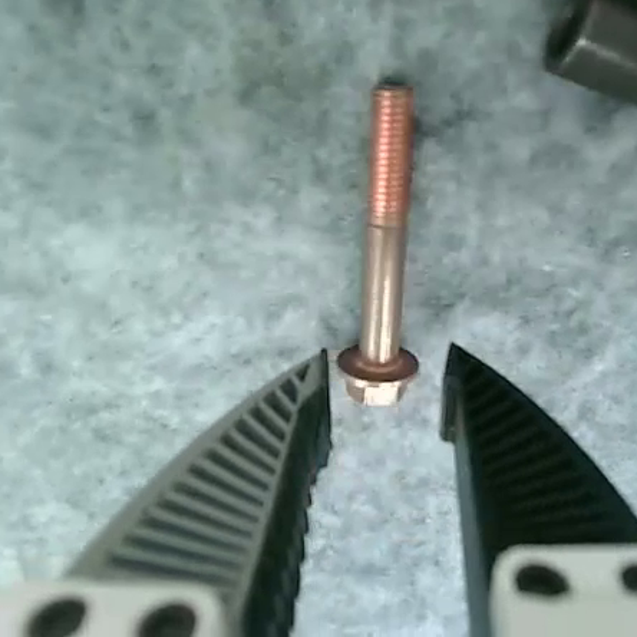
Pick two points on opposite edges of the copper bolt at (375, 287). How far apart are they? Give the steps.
Physical size ≈ 7.5 cm
Edges: (374, 89), (377, 405)
Size in pixels = sqrt((377 - 374)^2 + (405 - 89)^2) = 316 px
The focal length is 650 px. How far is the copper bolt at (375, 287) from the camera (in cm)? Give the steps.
Depth = focal length * physical size / size in pixels = 650 * 7.5 / 316 = 15.4 cm
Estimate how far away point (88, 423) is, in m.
0.17
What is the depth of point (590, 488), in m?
0.09
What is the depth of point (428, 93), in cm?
14.1
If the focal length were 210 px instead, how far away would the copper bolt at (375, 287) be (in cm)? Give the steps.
Depth = focal length * physical size / size in pixels = 210 * 7.5 / 316 = 5.0 cm
